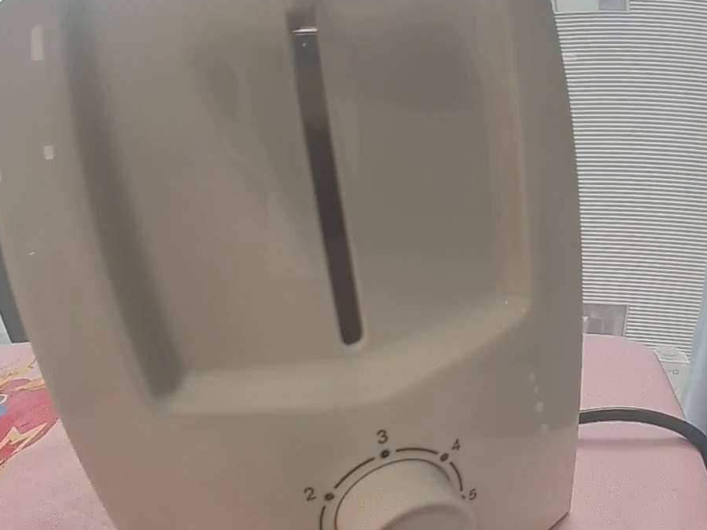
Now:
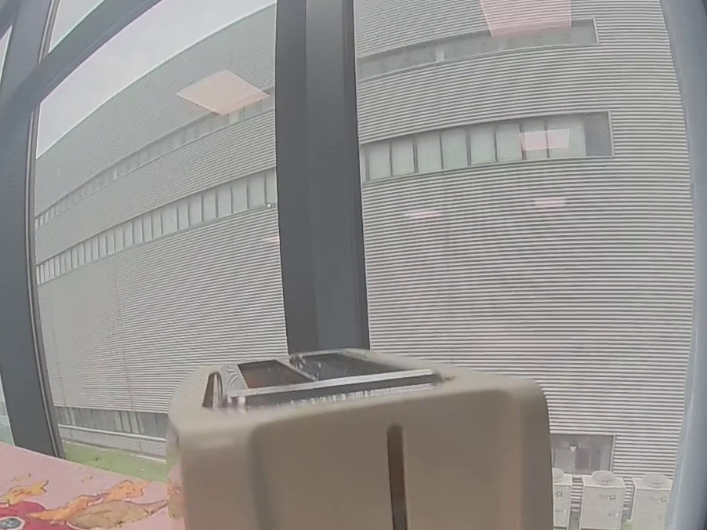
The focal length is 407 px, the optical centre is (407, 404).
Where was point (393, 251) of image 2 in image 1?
hidden
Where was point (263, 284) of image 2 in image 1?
hidden
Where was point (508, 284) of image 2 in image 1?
hidden
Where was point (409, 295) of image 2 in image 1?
hidden
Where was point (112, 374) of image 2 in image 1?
hidden
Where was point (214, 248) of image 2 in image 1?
hidden
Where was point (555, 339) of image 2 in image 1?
hidden
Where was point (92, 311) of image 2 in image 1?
hidden
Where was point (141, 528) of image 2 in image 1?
hidden
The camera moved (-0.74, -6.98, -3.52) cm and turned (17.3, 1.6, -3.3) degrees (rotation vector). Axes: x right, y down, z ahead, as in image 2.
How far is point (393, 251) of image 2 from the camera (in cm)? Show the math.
In image 1: hidden, so can't triangulate
Estimated depth: about 63.7 cm
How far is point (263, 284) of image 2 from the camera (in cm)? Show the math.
In image 1: hidden, so can't triangulate
Estimated depth: about 74.3 cm
